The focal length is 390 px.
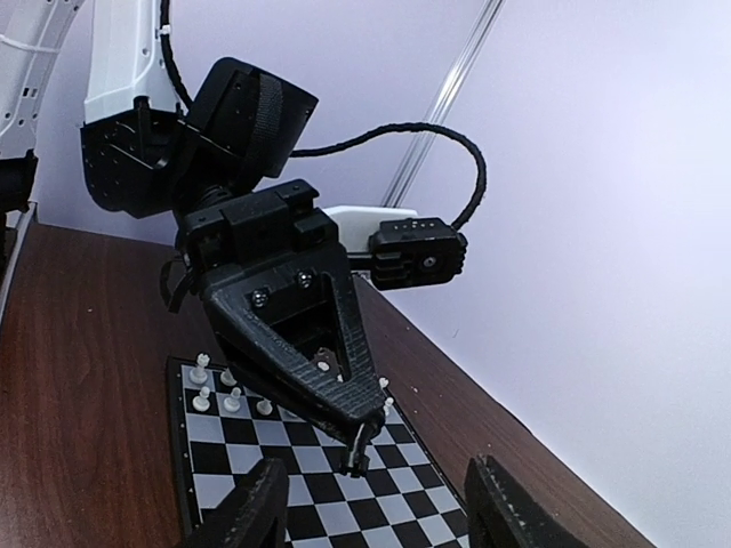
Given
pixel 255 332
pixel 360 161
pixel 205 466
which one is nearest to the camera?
pixel 255 332

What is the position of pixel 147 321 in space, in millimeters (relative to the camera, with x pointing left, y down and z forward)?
(259, 58, 397)

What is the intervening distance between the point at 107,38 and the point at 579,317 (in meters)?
0.714

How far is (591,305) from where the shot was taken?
1.914ft

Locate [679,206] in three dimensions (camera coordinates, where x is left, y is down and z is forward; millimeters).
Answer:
(-508, -107, 493)

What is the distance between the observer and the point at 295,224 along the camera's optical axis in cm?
17.0

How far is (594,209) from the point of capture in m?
0.599

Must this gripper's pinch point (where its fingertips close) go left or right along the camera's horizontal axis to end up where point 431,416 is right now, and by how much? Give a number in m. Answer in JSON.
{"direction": "right", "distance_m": 0.082}

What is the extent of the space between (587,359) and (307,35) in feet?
2.417

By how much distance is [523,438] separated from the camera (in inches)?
22.07

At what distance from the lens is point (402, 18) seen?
67.5 centimetres

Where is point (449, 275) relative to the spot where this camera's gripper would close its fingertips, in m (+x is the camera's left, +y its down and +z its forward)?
(-0.044, -0.052, 0.130)

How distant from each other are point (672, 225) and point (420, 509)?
568mm

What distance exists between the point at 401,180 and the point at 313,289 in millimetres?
774

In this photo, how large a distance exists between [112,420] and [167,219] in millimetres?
409

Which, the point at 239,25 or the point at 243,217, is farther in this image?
the point at 239,25

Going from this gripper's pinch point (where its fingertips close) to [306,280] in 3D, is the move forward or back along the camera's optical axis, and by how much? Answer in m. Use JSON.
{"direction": "forward", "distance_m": 0.070}

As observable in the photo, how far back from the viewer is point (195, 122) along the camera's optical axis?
206 mm

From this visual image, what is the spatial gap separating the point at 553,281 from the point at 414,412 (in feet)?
1.133

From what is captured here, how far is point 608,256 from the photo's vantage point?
22.61 inches

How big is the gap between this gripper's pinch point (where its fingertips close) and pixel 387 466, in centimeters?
30.2

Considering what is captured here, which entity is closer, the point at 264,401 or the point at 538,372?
the point at 264,401

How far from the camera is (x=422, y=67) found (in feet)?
2.542

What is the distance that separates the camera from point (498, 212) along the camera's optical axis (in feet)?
2.410

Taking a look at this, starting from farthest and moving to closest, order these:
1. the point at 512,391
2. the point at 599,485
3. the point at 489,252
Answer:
the point at 489,252 > the point at 512,391 > the point at 599,485

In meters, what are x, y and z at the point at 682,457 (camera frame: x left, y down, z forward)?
(-0.490, 0.293, 0.423)

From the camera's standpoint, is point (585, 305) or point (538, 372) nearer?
point (585, 305)
